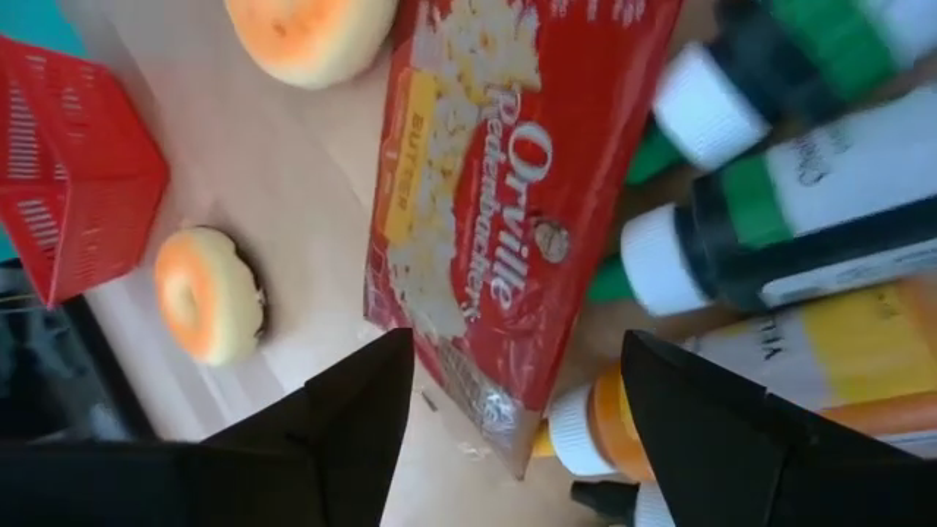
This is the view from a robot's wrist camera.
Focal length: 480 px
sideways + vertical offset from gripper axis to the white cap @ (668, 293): Right 39 millimeters, up 9 millimeters
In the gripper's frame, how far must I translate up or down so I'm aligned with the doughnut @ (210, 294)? Down 45 millimeters
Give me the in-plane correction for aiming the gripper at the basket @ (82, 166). Left 228 millimeters, up 20 millimeters
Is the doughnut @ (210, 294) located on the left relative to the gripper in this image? Yep
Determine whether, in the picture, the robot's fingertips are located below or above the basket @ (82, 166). Below
